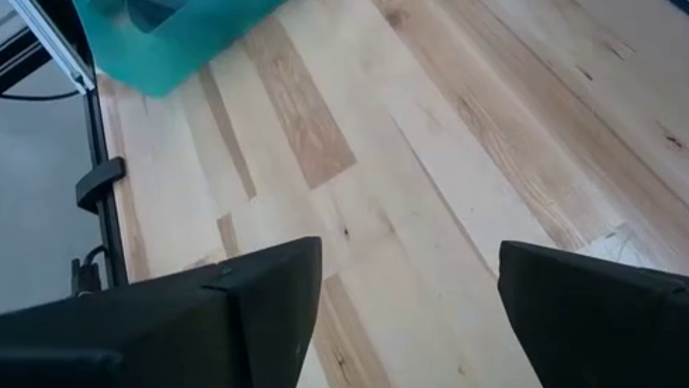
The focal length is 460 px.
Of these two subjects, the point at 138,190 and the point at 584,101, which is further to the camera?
the point at 138,190

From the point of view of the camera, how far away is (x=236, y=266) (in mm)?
80

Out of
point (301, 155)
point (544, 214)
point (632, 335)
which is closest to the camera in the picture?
point (632, 335)

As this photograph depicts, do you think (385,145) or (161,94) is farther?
(161,94)

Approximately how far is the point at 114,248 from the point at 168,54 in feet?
0.664

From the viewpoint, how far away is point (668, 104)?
29.7 cm

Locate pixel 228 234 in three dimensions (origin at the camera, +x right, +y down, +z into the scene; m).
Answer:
(-0.100, 0.034, 0.399)

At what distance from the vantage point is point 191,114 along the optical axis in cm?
47.9

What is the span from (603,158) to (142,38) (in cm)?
43.0

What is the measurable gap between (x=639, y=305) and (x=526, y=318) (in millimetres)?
35

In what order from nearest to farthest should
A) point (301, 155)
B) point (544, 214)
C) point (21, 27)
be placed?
point (544, 214) < point (301, 155) < point (21, 27)

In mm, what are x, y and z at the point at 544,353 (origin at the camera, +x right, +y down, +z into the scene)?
(41, 33, 92)

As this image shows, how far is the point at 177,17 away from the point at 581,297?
0.473m

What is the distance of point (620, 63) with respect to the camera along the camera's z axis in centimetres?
32.2

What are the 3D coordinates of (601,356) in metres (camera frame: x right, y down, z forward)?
(0.043, 0.027, 0.075)

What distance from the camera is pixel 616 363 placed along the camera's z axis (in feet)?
0.233

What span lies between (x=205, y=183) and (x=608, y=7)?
37.6 cm

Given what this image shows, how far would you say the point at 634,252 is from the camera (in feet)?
0.890

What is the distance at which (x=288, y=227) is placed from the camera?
1.238 feet

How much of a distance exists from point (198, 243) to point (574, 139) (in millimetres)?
317

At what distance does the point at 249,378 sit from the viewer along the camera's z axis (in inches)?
2.76

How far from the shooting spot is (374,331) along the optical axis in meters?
0.317

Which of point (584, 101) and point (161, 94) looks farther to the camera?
point (161, 94)
